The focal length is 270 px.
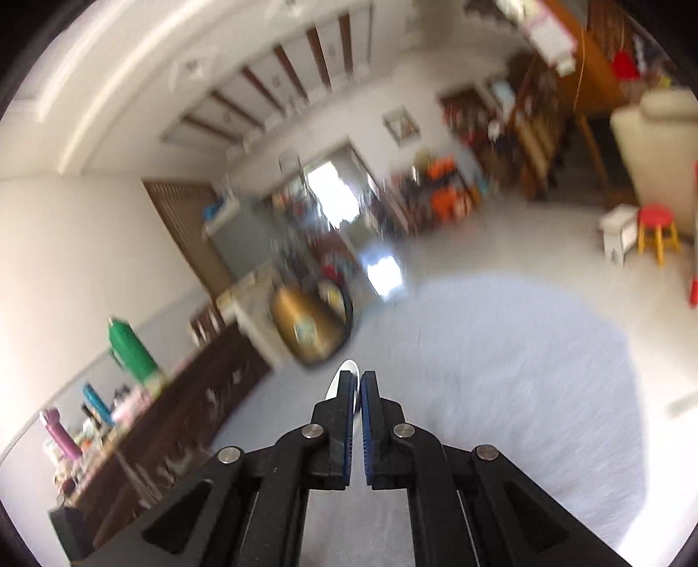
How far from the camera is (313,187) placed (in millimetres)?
4426

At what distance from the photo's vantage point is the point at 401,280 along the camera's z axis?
2.744 m

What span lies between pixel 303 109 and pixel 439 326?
433.6 centimetres

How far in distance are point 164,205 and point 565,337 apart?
3312mm

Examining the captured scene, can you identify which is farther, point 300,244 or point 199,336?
point 300,244

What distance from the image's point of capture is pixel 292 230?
13.127 ft

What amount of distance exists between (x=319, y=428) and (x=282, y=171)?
490.4 cm

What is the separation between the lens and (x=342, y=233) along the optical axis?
466.9 centimetres

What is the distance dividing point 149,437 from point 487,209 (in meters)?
3.997

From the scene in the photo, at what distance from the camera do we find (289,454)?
0.217 feet

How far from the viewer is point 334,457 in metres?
0.070

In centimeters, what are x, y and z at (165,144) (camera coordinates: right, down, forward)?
(-203.1, -176.8, 194.7)

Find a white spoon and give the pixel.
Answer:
(351, 364)

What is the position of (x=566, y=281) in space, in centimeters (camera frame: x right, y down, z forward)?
(122.1, -15.1, 117.7)

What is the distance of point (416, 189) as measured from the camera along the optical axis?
3546mm

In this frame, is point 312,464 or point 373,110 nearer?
point 312,464

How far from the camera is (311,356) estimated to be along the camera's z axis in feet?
2.081

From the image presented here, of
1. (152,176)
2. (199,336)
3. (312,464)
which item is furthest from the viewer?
(152,176)
